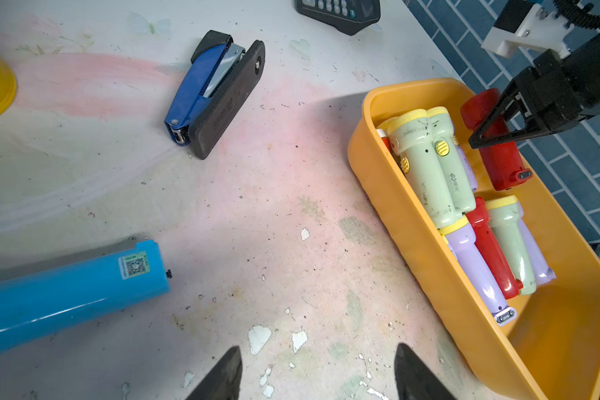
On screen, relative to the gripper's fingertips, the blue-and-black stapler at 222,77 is higher.
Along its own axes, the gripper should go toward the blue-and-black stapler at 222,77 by 0.100 m left and 0.103 m up.
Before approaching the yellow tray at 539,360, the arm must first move 0.256 m right and 0.167 m down.
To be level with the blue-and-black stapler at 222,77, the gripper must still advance 0.214 m.
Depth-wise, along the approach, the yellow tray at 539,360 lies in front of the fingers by 0.102 m.
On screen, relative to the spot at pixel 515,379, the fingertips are higher.
